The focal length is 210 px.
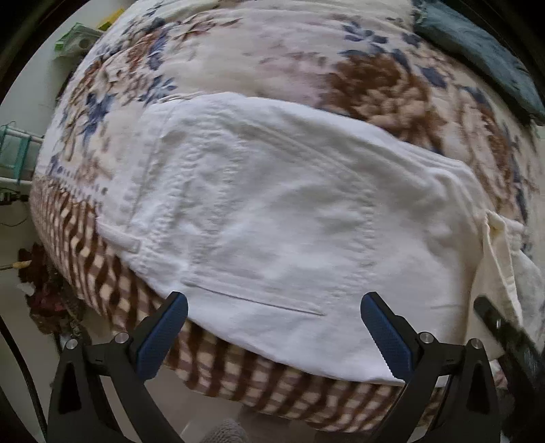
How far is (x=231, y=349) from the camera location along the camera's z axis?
18.1cm

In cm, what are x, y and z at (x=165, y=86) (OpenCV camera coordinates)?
(-13.9, -18.4, 19.3)

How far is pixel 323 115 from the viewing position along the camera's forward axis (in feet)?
0.55

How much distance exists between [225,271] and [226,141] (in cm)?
11.6

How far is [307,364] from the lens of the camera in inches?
6.35

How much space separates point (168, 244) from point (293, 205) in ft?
0.39

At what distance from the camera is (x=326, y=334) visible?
0.16 meters

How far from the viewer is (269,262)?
6.63 inches

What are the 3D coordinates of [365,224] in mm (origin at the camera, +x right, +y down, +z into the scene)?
(77, -5, 163)

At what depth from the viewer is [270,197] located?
6.69 inches

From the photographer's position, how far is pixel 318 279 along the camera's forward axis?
0.545 ft

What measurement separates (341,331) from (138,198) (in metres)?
0.23

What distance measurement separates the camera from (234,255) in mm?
172

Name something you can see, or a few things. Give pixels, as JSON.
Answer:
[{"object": "dark teal cloth", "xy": [484, 51]}, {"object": "floral blanket", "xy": [238, 51]}]

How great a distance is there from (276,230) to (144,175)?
0.482 feet
